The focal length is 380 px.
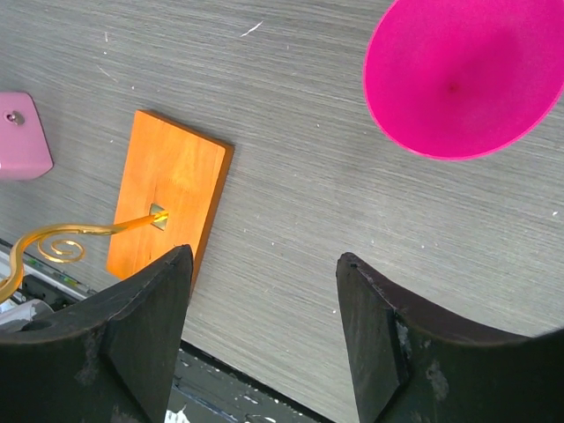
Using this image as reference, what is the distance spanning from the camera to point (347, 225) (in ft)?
1.223

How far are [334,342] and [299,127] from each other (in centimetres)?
22.6

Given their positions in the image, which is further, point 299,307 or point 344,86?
point 299,307

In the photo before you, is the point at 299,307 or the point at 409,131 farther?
the point at 299,307

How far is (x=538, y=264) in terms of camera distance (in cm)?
32.0

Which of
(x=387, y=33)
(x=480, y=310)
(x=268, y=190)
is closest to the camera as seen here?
(x=387, y=33)

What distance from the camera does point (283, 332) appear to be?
0.426 meters

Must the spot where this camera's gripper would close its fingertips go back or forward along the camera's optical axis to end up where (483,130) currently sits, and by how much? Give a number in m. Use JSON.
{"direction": "forward", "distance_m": 0.048}

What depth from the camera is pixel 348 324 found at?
123 mm

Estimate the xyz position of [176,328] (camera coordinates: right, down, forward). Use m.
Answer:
(-0.035, 0.038, 0.124)

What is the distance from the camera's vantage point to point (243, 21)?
36.9cm

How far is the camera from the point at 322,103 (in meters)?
0.357

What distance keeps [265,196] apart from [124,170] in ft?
0.570

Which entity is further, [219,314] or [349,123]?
[219,314]

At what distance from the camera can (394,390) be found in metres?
0.080

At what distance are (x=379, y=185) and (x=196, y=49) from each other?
23.4 cm

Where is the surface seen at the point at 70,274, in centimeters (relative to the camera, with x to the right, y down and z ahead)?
(-30.7, 9.1, 53.9)

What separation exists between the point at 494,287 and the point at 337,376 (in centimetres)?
18.5

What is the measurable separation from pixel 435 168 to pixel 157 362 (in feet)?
0.969

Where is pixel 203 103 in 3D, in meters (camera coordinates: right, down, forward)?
(-0.084, -0.115, 0.403)

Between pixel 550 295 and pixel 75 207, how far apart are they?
54.4cm

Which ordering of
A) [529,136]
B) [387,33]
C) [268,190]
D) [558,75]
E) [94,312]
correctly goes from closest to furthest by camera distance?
1. [94,312]
2. [558,75]
3. [387,33]
4. [529,136]
5. [268,190]

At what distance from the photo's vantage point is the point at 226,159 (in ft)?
1.291

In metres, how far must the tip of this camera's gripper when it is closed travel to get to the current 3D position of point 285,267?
0.262

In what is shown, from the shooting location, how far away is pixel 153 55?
414 mm

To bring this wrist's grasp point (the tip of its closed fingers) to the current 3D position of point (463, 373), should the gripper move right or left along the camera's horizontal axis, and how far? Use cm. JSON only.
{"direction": "right", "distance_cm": 3.3}

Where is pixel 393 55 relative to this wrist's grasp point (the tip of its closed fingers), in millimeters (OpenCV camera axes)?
(65, -97, 47)
